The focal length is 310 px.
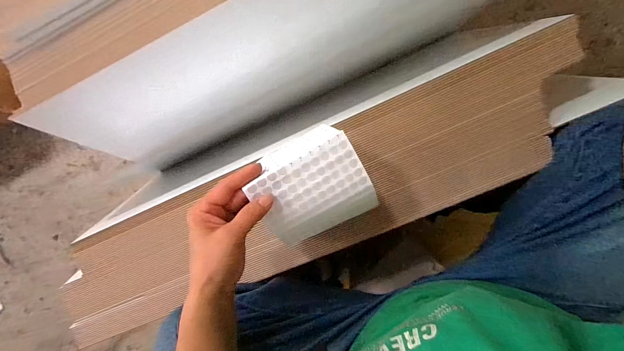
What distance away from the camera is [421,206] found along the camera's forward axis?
16.54 inches

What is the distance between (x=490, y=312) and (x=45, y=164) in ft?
3.578

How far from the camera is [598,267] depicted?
32.5 cm

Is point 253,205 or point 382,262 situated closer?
point 253,205

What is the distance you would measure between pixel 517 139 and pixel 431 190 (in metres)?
0.124

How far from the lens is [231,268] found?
306 mm

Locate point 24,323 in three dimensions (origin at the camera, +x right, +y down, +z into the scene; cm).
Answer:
(-90.5, 46.5, 96.2)

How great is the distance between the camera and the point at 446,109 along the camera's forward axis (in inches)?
16.26

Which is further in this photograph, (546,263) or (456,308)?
(546,263)

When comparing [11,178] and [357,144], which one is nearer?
[357,144]

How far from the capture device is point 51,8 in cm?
43.9

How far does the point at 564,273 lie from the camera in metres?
0.348

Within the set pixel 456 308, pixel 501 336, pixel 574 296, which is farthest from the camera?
pixel 574 296

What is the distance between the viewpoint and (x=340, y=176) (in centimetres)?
33.5

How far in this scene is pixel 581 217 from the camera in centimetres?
34.2

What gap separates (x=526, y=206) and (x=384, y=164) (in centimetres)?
18.3

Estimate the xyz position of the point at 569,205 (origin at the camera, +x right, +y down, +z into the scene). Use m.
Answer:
(0.295, 0.034, 0.351)

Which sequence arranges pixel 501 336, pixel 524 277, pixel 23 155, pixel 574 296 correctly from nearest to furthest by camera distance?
pixel 501 336 → pixel 574 296 → pixel 524 277 → pixel 23 155

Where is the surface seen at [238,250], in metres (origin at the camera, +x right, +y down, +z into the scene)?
(-0.074, 0.075, 0.308)

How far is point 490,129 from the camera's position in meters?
0.403

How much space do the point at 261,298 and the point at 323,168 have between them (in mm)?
215

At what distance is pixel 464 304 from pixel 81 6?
615mm
